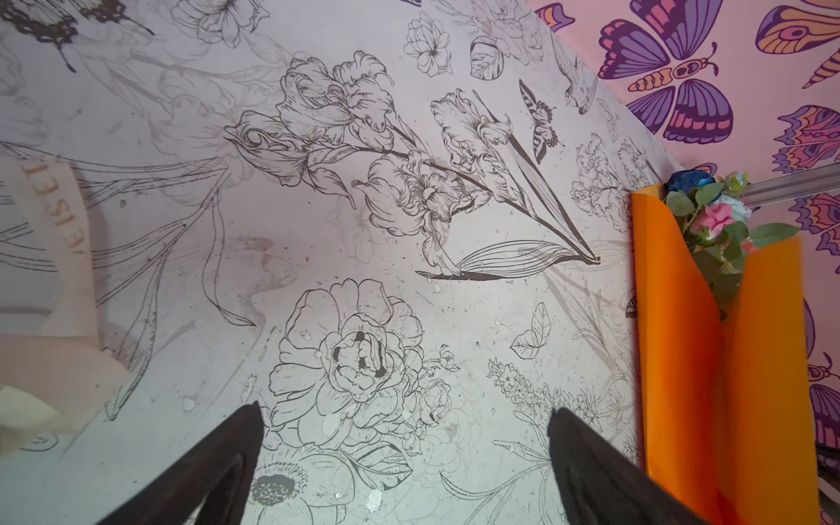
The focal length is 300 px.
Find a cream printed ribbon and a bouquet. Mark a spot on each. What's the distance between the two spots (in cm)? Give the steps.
Cream printed ribbon: at (55, 213), depth ~ 14.3 cm
Bouquet: at (681, 340), depth ~ 37.8 cm
Difference across the image ~ 54.1 cm
Depth difference = 37.8 - 14.3 = 23.5 cm
Distance = sqrt(difference across the image**2 + depth difference**2) = sqrt(54.1**2 + 23.5**2) = 59.0 cm
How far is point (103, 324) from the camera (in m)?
0.14
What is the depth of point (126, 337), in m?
0.15
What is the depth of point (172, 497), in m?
0.06
